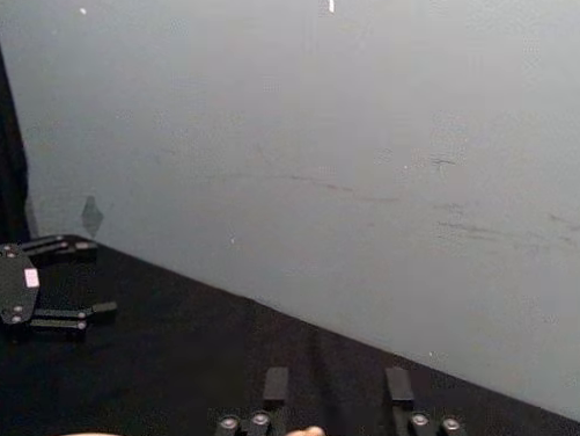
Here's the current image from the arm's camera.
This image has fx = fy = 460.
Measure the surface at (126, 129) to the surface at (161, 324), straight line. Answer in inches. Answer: 12.4
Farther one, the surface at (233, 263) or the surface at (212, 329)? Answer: surface at (233, 263)
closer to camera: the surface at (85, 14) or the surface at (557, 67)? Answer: surface at (557, 67)
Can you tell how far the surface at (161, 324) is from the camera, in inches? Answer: 22.0
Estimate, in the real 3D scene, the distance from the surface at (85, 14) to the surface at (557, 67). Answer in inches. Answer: 25.4
